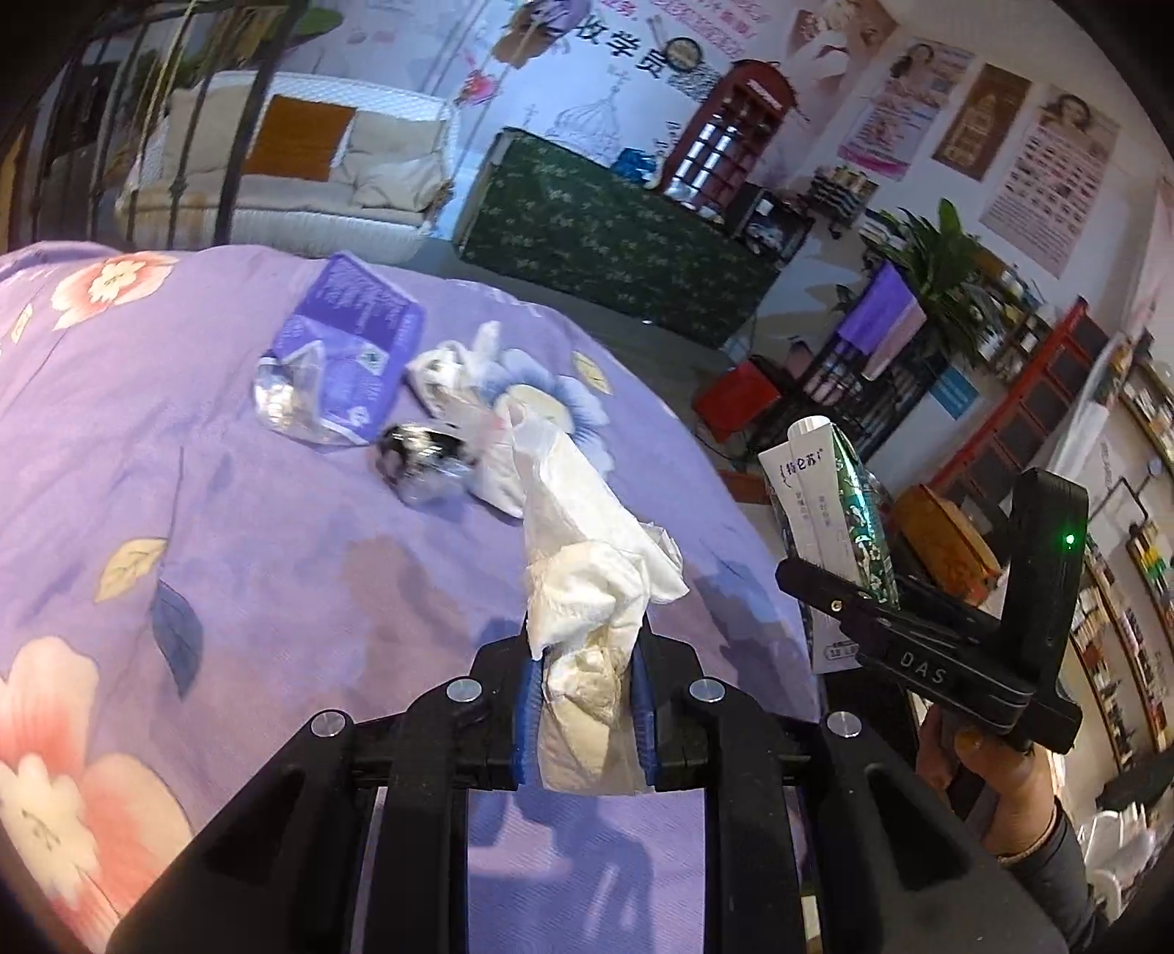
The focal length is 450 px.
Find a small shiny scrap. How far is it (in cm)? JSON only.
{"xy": [418, 459], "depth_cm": 24.5}
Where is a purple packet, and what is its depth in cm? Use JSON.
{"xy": [359, 337], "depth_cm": 28.1}
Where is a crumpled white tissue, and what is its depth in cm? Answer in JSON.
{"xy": [594, 587], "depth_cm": 9.8}
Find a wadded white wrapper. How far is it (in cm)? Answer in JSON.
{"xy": [455, 367], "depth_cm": 30.9}
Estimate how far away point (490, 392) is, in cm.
35.6
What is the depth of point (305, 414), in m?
0.248
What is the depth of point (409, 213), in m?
1.085
